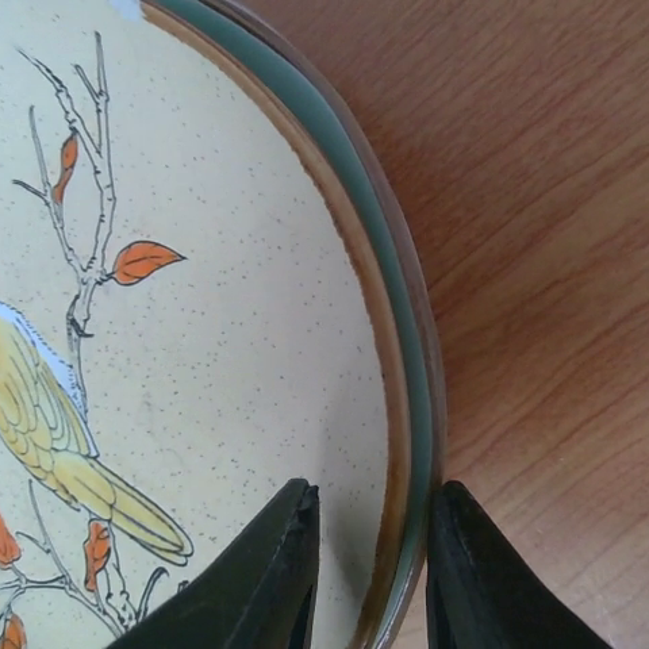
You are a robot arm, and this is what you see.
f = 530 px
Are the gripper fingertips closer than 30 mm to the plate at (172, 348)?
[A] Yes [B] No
B
